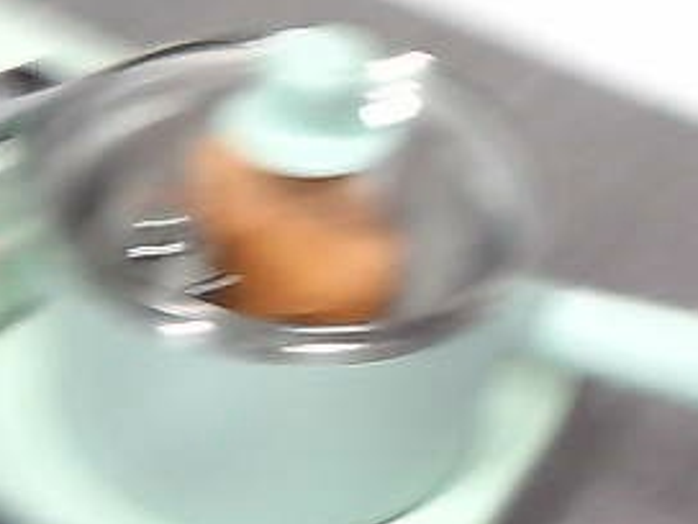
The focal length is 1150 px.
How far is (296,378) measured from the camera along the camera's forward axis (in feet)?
1.067

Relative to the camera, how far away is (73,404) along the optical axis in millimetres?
374

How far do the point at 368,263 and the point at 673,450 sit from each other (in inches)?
8.22

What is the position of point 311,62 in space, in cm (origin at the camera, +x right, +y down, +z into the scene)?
(-1.0, -5.8, 35.0)

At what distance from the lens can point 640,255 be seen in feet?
2.005

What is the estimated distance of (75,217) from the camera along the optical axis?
381 millimetres

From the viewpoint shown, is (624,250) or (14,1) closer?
(624,250)

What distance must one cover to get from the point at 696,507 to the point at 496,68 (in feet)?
1.206

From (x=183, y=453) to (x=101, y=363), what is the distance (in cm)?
3.5

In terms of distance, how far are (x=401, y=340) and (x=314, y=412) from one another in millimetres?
33

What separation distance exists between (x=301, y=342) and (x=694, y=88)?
49.9 centimetres

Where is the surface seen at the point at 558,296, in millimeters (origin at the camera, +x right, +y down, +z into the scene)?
(69, 11, 381)

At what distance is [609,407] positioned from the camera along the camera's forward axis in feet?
1.686

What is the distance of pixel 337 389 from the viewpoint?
0.330m

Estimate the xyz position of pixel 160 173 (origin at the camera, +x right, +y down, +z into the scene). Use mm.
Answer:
(-63, -30, 415)

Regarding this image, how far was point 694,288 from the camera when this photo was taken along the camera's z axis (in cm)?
59.3

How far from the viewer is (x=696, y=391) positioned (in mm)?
365

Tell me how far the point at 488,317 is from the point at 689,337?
0.073m

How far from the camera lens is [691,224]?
638 millimetres
